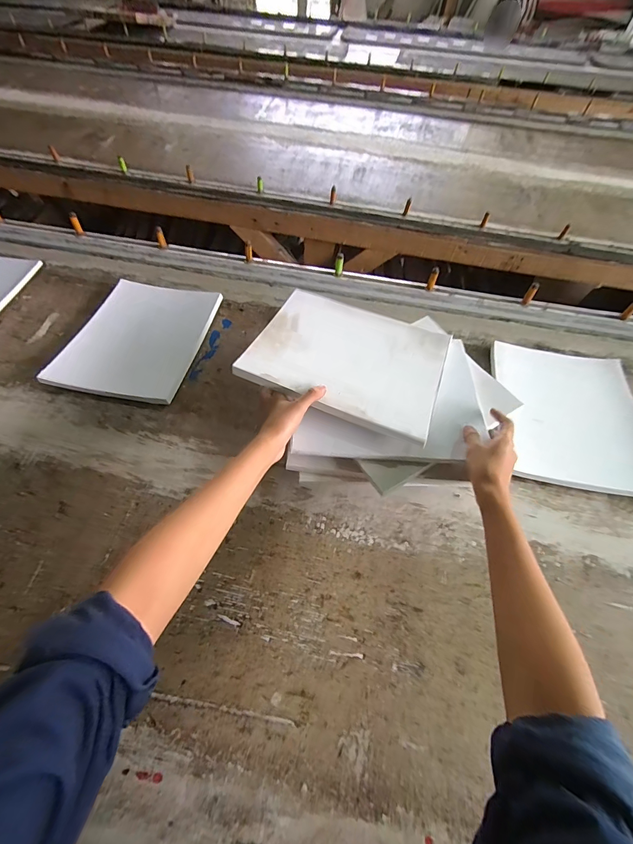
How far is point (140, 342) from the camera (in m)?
0.629
